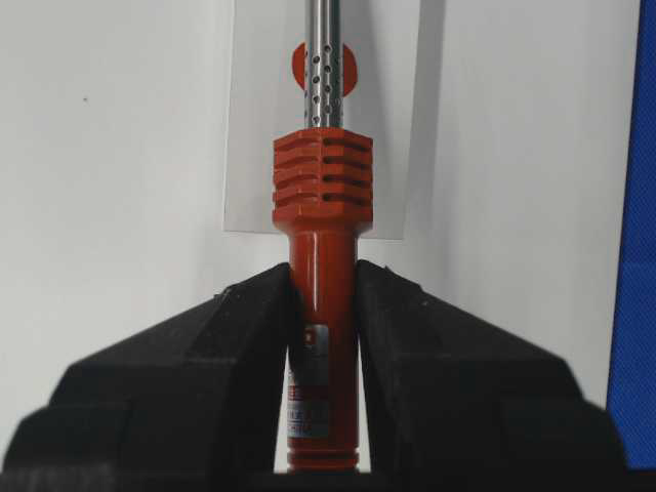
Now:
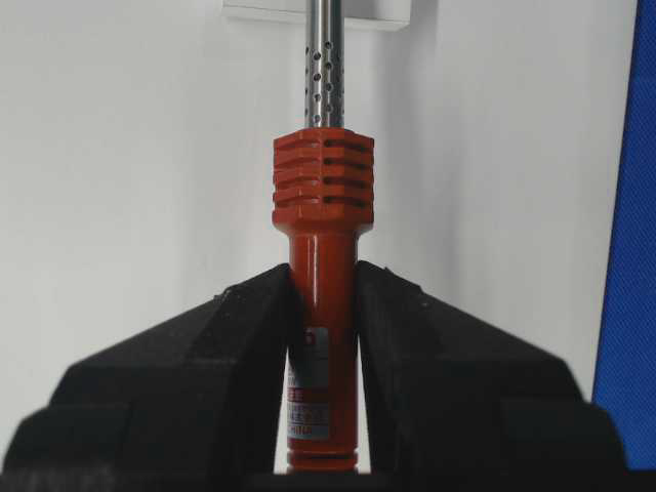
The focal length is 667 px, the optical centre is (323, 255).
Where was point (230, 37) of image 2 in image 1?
[232, 244]
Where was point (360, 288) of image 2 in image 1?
on the gripper
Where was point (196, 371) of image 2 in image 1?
on the gripper
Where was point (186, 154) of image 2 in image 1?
hidden
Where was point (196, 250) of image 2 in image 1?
hidden
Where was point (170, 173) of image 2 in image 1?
hidden
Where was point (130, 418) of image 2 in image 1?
on the gripper
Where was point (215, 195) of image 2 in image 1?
hidden
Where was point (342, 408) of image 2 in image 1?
moved
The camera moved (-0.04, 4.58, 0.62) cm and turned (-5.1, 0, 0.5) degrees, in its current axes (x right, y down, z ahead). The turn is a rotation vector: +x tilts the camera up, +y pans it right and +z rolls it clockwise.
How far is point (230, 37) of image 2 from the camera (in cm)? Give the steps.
In image 1: (232, 244)
Lens distortion: small
Corrected for the turn = (232, 244) rotated by (5.1, 0, -0.5) degrees = (231, 185)
Shift in y = 185 - 37 = 148 px
Pixels from centre = 185 - 255 = -70 px
Depth = (focal length * move down - pixels from centre * move ahead) / shift = (667 * 4.58 - (-70) * 0.62) / 148 = (3054.86 - (-43.4)) / 148 = 3098.26 / 148 = 20.9 cm
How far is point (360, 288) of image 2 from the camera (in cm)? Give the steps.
In image 1: it moves with the camera, so can't triangulate
Estimated depth: about 14.6 cm
